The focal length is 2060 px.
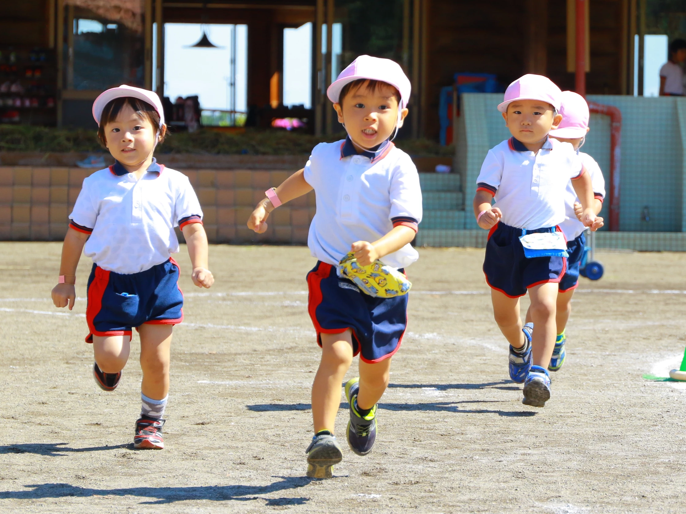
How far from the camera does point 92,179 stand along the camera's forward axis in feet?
26.1

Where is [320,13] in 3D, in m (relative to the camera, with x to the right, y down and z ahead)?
(-0.34, -3.78, 32.03)

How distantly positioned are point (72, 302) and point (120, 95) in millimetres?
808

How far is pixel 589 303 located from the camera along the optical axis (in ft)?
54.5

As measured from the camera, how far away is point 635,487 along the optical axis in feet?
22.0

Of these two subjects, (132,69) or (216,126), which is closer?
(132,69)

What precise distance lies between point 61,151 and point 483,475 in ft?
69.5

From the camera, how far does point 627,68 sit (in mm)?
33893

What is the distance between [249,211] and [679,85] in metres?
7.65

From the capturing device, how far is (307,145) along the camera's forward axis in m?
28.8

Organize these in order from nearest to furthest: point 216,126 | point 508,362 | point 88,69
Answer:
point 508,362 < point 88,69 < point 216,126

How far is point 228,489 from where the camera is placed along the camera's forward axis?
6.67 meters

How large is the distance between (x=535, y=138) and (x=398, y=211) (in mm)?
2750

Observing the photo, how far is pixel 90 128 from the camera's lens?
3104 cm

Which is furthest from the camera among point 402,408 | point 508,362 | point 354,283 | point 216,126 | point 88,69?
point 216,126

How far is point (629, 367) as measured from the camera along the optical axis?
1128cm

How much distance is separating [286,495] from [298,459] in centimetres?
96

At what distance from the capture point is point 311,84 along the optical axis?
37.4m

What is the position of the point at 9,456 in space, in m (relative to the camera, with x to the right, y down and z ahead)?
(-1.21, 0.72, 7.46)

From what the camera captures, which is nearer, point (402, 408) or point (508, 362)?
point (402, 408)

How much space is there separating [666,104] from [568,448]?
64.9 feet

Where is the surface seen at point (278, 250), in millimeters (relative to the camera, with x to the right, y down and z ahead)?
(-769, -79, 24643)

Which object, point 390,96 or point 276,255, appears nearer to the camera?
point 390,96
